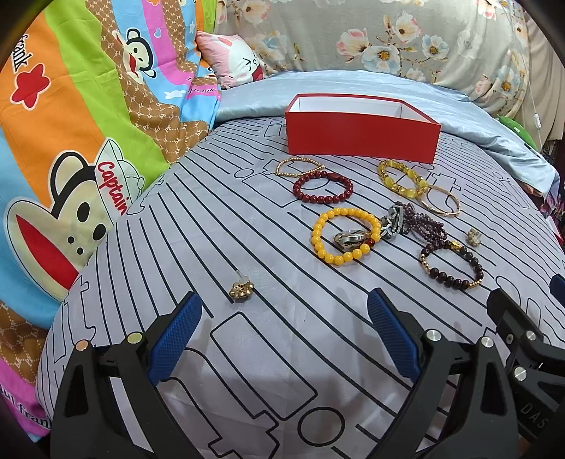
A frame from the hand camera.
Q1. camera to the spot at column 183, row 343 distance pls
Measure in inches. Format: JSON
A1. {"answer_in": 3.4}

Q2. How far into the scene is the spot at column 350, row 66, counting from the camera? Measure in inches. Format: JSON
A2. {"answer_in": 35.6}

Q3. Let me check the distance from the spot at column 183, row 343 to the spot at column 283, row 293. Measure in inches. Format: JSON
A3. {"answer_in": 3.1}

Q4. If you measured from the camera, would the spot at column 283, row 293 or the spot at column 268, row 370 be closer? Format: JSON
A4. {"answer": "spot at column 268, row 370"}

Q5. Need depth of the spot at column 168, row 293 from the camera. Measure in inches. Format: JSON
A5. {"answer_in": 6.1}

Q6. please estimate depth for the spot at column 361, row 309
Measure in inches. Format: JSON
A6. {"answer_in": 5.2}

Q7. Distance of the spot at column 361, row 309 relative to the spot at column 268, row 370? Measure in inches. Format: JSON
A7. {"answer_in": 2.8}

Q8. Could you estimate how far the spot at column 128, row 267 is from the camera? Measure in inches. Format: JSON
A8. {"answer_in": 6.9}

